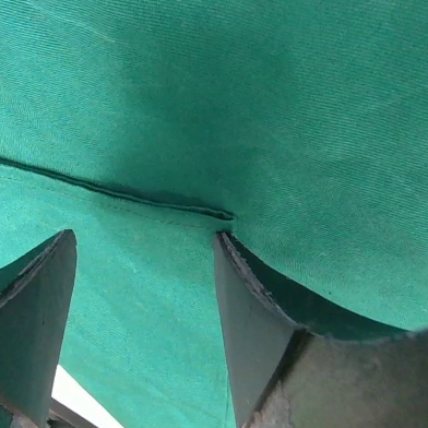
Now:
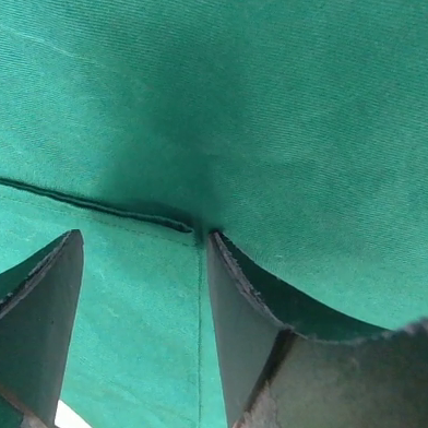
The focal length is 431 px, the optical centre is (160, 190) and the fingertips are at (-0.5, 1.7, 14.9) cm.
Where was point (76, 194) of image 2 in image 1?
[111, 185]
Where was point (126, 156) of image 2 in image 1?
[164, 147]
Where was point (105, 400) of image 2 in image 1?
[131, 393]
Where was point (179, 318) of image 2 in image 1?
[211, 314]
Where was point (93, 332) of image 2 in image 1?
[121, 325]
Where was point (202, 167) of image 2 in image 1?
[245, 161]
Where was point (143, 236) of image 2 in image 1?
[178, 228]
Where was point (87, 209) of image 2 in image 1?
[121, 200]
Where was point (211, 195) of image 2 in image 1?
[253, 190]
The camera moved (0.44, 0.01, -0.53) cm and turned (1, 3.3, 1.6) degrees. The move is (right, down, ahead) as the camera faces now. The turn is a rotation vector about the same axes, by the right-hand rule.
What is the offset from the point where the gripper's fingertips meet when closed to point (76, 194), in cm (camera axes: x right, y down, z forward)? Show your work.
Match in image 1: (111, 185)
Lens distortion: small
Corrected for the turn = (111, 185) rotated by (-1, -3.3, -1.6) degrees = (86, 194)
Shift in x = 86 - 76 = 10 px
Pixels from centre = 86 - 160 = -74 px
Depth = (focal length * move right - pixels from centre * move ahead) / shift = (431 * 0.44 - (-74) * (-0.53)) / 10 = (189.64 - 39.22) / 10 = 150.42 / 10 = 15.0 cm
Right of the camera = (x - centre x) * depth / focal length = (76 - 160) * 15.0 / 431 = -2.9 cm
Down from the camera = (y - centre y) * depth / focal length = (194 - 190) * 15.0 / 431 = 0.1 cm
Offset = (right, down, depth) - fingertips = (-2.9, 0.1, 15.0) - (-0.5, 1.7, 14.9) = (-2.4, -1.6, 0.1) cm
Is that point where the fingertips would close? maybe
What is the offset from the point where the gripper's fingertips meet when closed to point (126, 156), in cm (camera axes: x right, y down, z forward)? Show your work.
Match in image 1: (164, 147)
Lens distortion: small
Corrected for the turn = (164, 147) rotated by (-1, -3.3, -1.6) degrees = (138, 155)
Shift in x = 138 - 126 = 12 px
Pixels from centre = 138 - 160 = -22 px
Depth = (focal length * move right - pixels from centre * move ahead) / shift = (431 * 0.44 - (-22) * (-0.53)) / 12 = (189.64 - 11.66) / 12 = 177.98 / 12 = 14.8 cm
Right of the camera = (x - centre x) * depth / focal length = (126 - 160) * 14.8 / 431 = -1.2 cm
Down from the camera = (y - centre y) * depth / focal length = (156 - 190) * 14.8 / 431 = -1.2 cm
Offset = (right, down, depth) - fingertips = (-1.2, -1.2, 14.8) - (-0.5, 1.7, 14.9) = (-0.7, -2.9, -0.1) cm
Is that point where the fingertips would close? no
